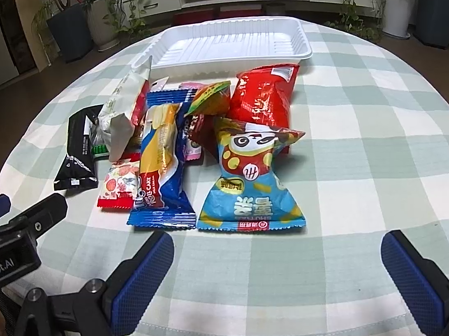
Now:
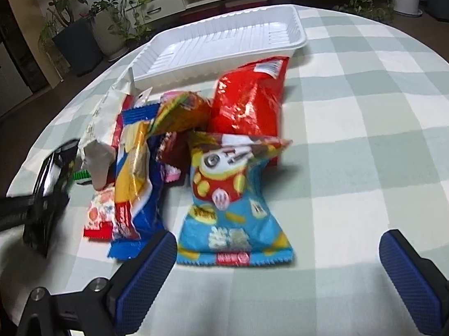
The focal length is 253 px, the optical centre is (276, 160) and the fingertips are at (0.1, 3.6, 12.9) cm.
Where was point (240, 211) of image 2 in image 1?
[267, 182]
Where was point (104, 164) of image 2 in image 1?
[124, 139]
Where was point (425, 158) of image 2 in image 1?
[408, 158]
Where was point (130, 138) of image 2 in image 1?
[159, 116]
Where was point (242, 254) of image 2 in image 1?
[262, 221]
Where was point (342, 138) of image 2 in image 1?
[340, 137]
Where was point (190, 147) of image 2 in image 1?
[216, 130]
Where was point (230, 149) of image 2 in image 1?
[255, 134]
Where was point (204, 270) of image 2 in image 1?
[224, 236]
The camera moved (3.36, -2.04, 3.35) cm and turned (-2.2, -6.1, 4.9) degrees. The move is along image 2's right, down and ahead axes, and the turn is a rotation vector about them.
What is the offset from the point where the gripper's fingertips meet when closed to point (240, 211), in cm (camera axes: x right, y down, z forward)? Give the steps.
In image 1: (267, 182)
Lens distortion: small
With the camera's turn undone = (267, 182) rotated by (2.2, 6.1, -4.9) degrees = (295, 172)
Parallax in x = 295 - 240 = 55 px
Pixels from centre = 295 - 276 = 19 px
Depth = (focal length * move right - pixels from centre * move ahead) / parallax = (253 * 3.36 - 19 * 3.35) / 55 = (850.08 - 63.65) / 55 = 786.43 / 55 = 14.3 cm
Right of the camera = (x - centre x) * depth / focal length = (240 - 276) * 14.3 / 253 = -2.0 cm
Down from the camera = (y - centre y) * depth / focal length = (211 - 160) * 14.3 / 253 = 2.9 cm
Offset = (right, down, depth) - fingertips = (-2.0, 2.9, 14.3) - (0.1, 3.6, 12.9) = (-2.1, -0.7, 1.4) cm
Would closing now pinch that exact spot? no
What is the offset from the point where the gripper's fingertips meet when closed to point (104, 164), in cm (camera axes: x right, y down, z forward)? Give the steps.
In image 1: (124, 139)
Lens distortion: too large to triangulate
Depth ~ 19.1 cm
Right of the camera ~ -15.7 cm
Down from the camera ~ 0.4 cm
Offset = (right, down, depth) - fingertips = (-15.7, 0.4, 19.1) - (0.1, 3.6, 12.9) = (-15.8, -3.2, 6.2) cm
Would closing now pinch that exact spot? no
